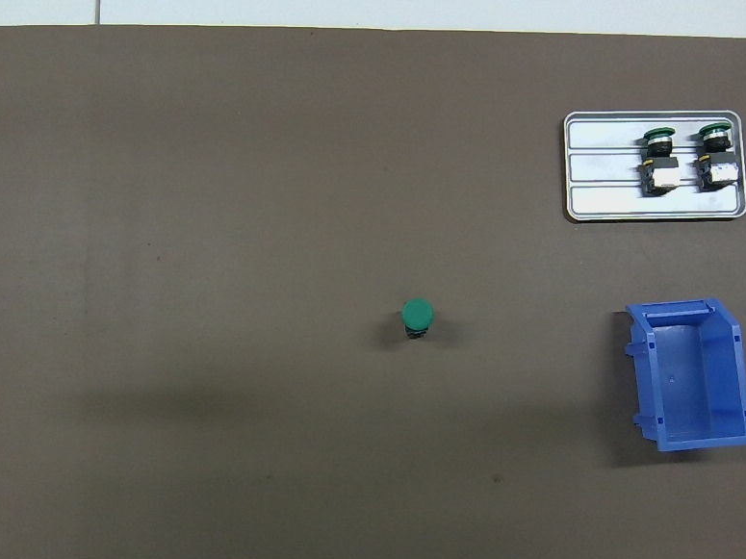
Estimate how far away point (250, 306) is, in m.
0.854
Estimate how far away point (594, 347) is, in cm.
85.3
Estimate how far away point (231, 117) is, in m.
0.882
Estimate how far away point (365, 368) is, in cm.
84.7
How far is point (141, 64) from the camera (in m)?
0.882
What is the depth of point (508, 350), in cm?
85.1
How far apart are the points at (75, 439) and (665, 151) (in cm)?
84.1
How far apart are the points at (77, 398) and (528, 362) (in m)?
0.579
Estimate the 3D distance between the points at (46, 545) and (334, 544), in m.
0.356
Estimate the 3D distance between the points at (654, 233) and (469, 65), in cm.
33.2
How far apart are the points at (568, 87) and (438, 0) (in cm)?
21.1
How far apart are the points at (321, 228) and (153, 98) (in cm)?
28.5
